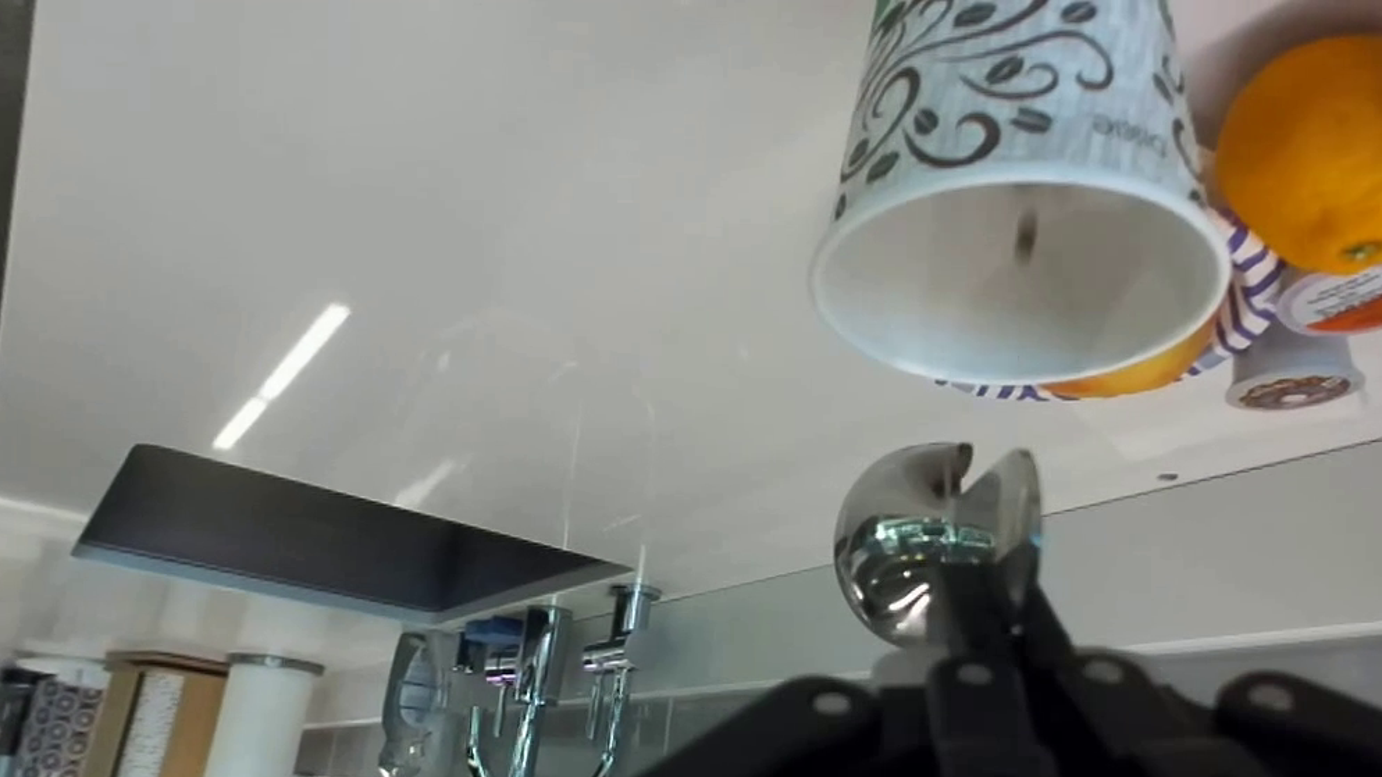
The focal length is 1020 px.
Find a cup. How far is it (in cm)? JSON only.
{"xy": [1021, 262], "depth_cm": 24.9}
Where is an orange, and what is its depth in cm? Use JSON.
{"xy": [1342, 129], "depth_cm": 26.8}
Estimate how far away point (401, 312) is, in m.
0.477
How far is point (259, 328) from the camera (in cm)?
50.1
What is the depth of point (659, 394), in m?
0.546
